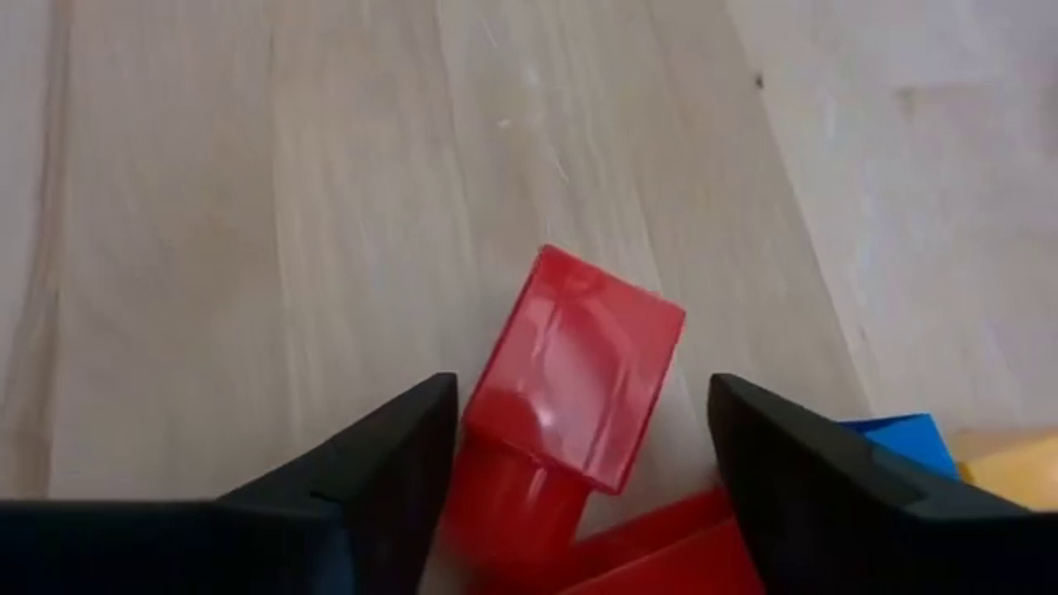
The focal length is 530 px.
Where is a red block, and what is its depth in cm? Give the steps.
Position in the image: (556, 415)
Opposite edges: (489, 565), (622, 281)
Size in pixels = sqrt((622 - 489)^2 + (565 - 281)^2) = 314 px
Physical size ≈ 5.5 cm
Distance = focal length * physical size / size in pixels = 530 * 5.5 / 314 = 9.3 cm
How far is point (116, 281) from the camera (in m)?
0.116
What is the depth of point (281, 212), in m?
0.125
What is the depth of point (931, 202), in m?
0.153
